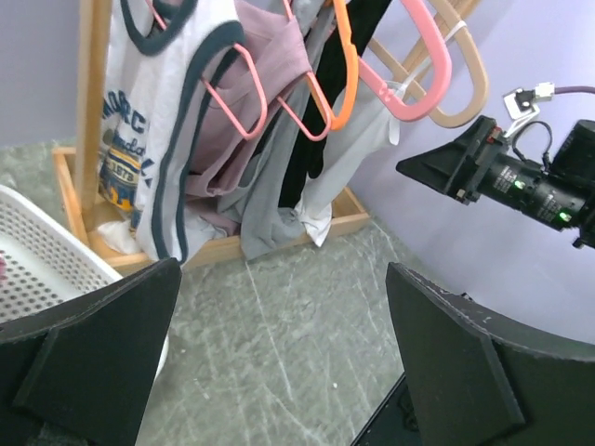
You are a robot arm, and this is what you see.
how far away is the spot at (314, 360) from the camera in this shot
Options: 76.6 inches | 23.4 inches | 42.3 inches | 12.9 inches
23.4 inches
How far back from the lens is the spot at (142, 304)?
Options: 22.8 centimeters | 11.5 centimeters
11.5 centimeters
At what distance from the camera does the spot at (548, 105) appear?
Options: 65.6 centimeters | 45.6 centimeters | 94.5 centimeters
65.6 centimeters
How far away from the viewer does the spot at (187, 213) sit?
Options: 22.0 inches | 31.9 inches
22.0 inches
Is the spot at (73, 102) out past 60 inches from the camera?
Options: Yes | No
No
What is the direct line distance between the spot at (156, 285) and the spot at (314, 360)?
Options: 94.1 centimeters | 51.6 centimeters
51.6 centimeters
